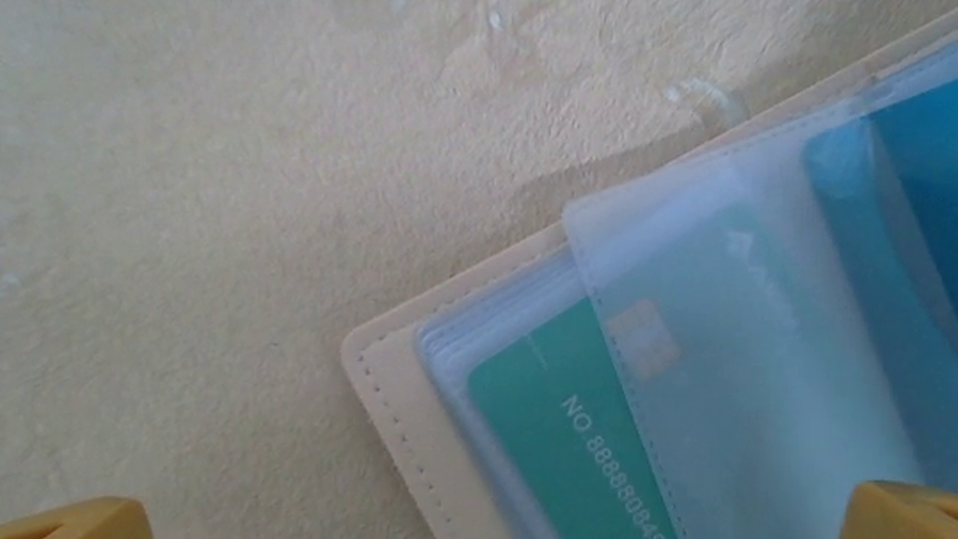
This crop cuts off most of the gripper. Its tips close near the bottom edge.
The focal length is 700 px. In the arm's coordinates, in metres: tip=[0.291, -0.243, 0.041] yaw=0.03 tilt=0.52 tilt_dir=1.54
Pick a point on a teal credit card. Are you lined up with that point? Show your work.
Teal credit card: at (548, 395)
Where the gripper would land: (485, 486)
Gap right in the image: about 0.009 m
Gap up in the image: about 0.016 m
Image right, in the arm's axes = (cos(yaw), sin(yaw)) = (cos(0.03), sin(0.03)) = (1.000, 0.030)
Image up, in the arm's axes = (-sin(yaw), cos(yaw)) = (-0.030, 1.000)
Move = gap right * image right + gap up * image up = 0.009 * (1.000, 0.030) + 0.016 * (-0.030, 1.000) = (0.009, 0.016) m
Target = tip + move = (0.291, -0.243) + (0.009, 0.016) = (0.300, -0.227) m
Distance to move = sqrt(0.009^2 + 0.016^2) = 0.018 m
Lined up (within 0.02 m)? 0.018 < 0.02, so yes
